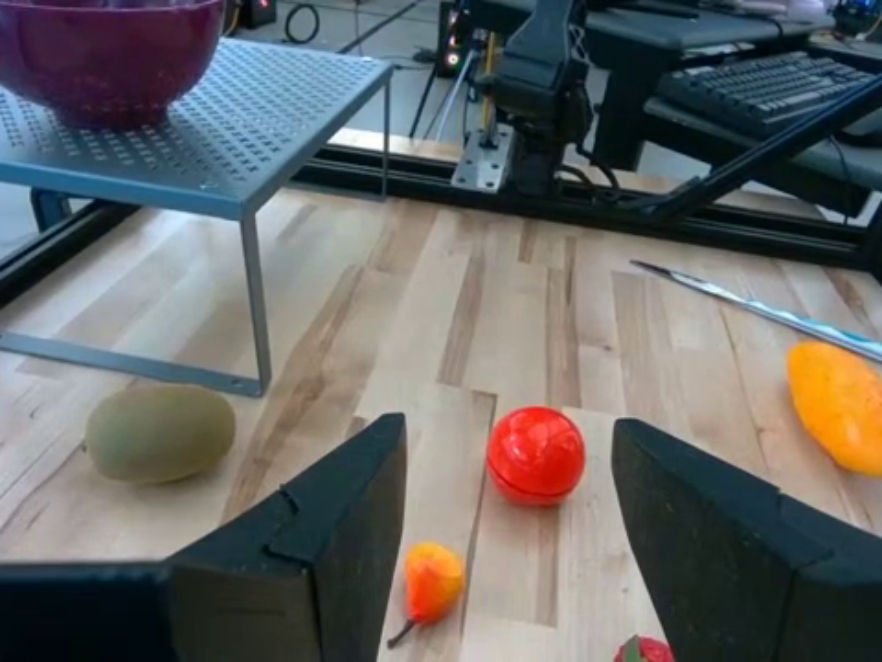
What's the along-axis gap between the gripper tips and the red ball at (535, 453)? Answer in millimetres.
178
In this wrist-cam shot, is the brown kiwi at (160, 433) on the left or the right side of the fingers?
left
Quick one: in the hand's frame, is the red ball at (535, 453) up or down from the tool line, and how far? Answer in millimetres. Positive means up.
-110
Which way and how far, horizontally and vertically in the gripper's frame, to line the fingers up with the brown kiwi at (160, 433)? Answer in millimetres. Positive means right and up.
-158, -91
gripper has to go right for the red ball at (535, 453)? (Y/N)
Y
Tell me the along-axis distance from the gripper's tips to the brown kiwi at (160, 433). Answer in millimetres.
164
